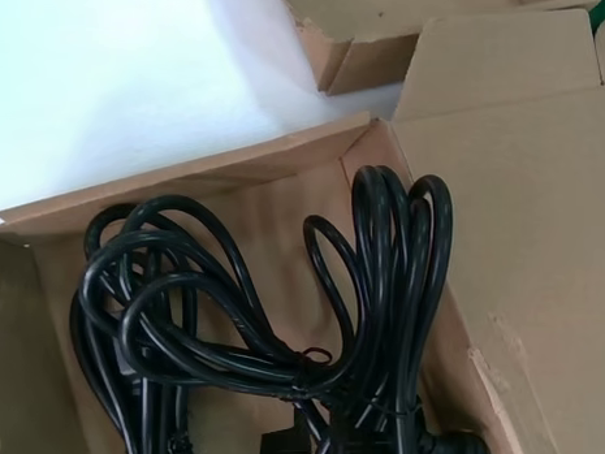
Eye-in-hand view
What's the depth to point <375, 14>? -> 34.0 cm.
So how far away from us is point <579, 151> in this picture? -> 30.8 cm.
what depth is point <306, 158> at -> 27.5 cm.
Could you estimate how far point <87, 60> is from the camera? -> 29.3 cm.
